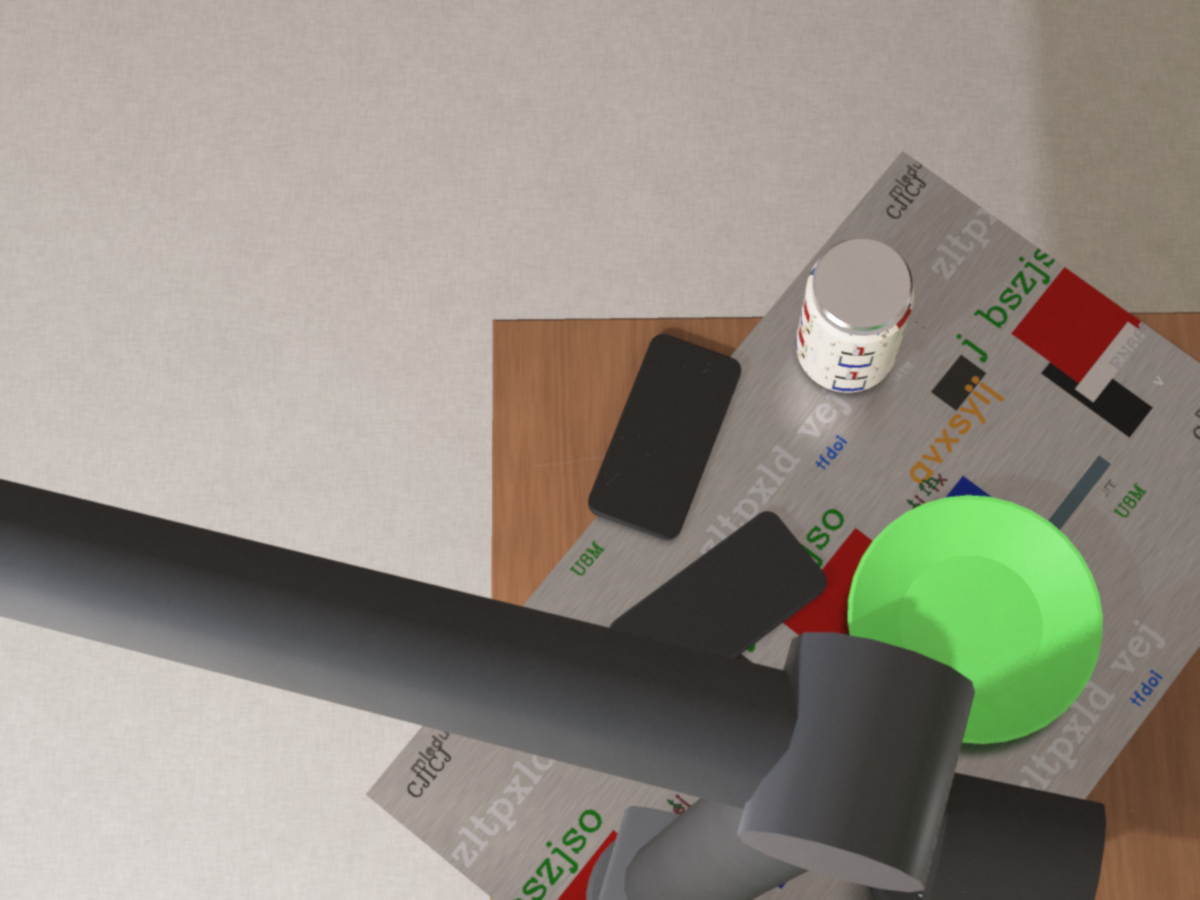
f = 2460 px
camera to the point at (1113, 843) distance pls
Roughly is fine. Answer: around 1.8 metres
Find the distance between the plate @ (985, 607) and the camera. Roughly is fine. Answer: around 1.8 metres
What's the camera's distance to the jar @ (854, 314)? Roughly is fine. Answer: around 1.7 metres
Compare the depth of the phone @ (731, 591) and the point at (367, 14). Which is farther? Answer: the point at (367, 14)
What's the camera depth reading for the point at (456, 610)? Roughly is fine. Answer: around 1.1 metres
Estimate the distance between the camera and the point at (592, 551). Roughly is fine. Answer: around 1.8 metres
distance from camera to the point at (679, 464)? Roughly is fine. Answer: around 1.8 metres
